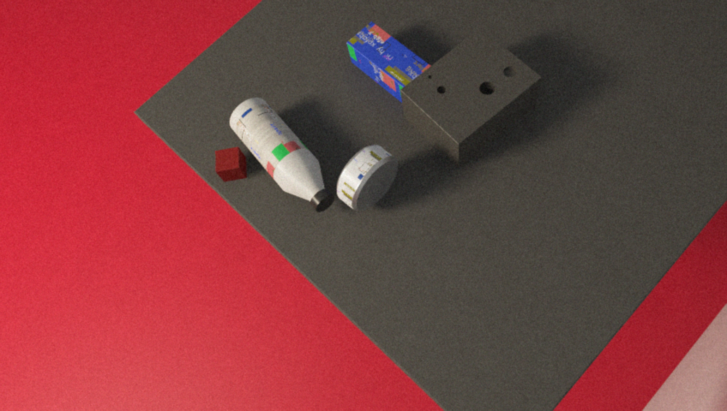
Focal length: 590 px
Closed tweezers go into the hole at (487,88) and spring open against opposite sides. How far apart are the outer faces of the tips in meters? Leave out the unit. 0.020
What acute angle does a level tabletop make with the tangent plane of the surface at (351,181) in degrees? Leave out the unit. 35
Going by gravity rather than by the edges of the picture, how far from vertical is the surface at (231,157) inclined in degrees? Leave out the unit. 90
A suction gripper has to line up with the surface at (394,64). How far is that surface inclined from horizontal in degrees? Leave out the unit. 0
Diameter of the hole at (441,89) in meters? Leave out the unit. 0.012
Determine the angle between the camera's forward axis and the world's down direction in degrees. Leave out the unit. 25
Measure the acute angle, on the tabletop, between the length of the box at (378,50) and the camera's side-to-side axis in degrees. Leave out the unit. 47
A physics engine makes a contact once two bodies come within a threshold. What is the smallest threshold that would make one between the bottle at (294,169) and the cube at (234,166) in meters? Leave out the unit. 0.009
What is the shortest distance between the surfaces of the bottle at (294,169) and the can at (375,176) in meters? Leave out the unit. 0.007
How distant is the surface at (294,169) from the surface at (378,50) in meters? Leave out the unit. 0.217
